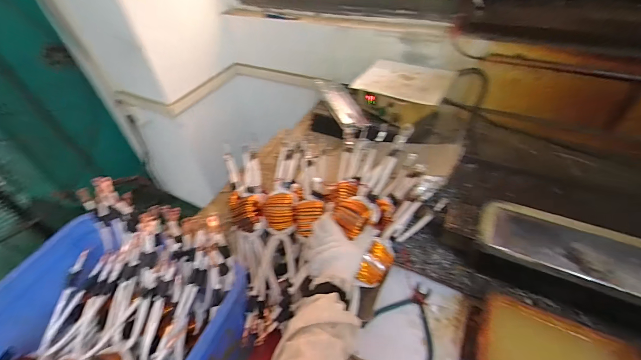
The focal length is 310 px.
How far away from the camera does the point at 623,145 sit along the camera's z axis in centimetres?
101.0

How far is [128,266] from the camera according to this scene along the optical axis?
1.941 ft

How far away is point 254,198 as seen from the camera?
0.70m

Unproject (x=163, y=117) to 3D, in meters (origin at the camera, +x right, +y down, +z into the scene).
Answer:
(-0.671, -0.269, 1.310)

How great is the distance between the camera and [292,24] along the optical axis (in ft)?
3.94

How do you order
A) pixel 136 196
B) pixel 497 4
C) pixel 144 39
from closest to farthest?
pixel 497 4 < pixel 144 39 < pixel 136 196

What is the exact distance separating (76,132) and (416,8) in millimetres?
1787

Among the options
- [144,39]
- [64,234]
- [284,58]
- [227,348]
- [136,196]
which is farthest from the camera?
[136,196]

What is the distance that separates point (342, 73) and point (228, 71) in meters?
0.52

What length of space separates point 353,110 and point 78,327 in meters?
0.87

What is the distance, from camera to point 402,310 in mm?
583

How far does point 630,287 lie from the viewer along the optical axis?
0.56 m

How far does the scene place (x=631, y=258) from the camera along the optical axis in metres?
0.53

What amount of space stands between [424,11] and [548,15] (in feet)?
1.24

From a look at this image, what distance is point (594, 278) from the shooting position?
54.5 cm

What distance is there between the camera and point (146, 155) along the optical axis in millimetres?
1598

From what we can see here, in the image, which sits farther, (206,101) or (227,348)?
(206,101)

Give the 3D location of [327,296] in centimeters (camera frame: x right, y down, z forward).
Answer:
(1.0, 16.1, 42.4)

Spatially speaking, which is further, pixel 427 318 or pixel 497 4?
pixel 497 4

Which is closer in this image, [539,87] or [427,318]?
[427,318]

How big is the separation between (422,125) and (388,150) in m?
0.46

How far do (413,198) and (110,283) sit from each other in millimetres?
621

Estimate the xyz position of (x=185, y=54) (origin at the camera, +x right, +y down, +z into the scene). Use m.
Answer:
(-0.550, -0.512, 1.251)
